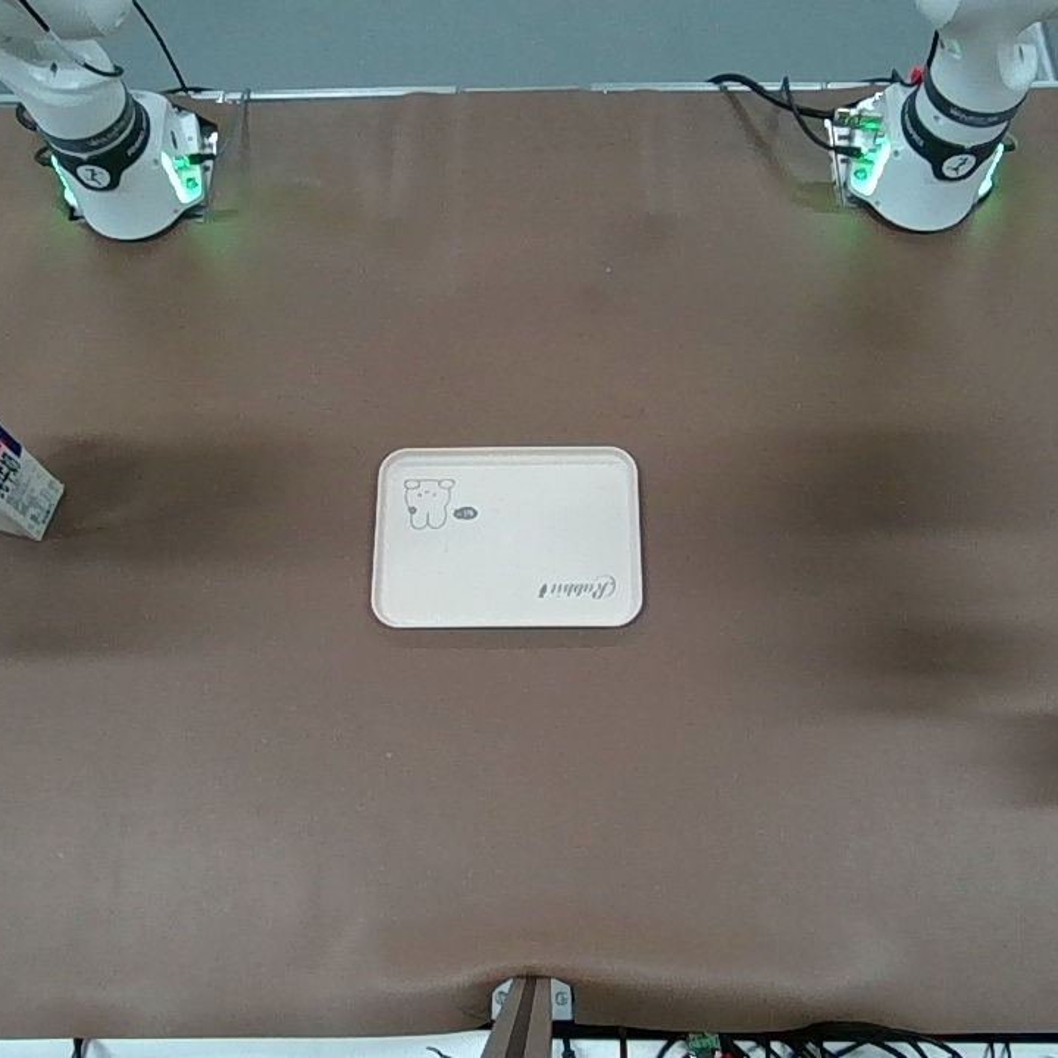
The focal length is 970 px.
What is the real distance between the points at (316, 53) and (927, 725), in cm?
217.1
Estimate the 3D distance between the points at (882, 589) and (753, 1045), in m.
0.494
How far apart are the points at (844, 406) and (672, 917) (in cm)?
62.5
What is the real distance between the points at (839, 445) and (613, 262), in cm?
36.9
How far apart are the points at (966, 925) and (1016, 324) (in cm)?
72.0
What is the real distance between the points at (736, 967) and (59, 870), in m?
0.700
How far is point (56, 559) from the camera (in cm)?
113.0
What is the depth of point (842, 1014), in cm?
94.0
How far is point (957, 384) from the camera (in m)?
1.185
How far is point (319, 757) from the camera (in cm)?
104.8
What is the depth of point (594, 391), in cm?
119.5
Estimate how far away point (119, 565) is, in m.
1.124
